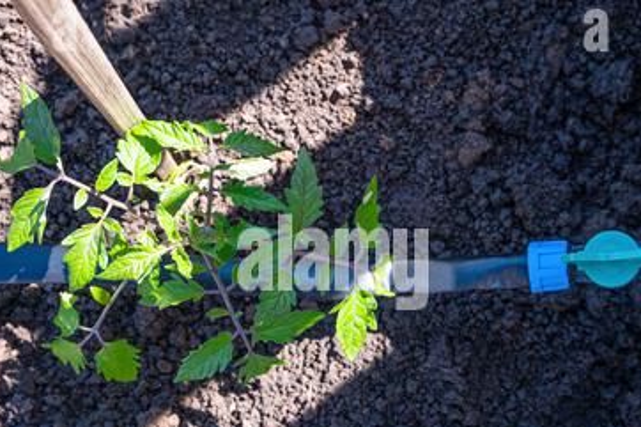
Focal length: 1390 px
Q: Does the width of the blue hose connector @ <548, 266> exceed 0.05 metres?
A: no
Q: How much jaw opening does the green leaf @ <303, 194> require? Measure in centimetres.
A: It measures about 1.6 centimetres.
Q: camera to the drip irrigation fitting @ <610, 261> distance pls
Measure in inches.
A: Somewhere near 25.3 inches.
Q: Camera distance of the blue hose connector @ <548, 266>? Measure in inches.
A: Looks like 25.7 inches.
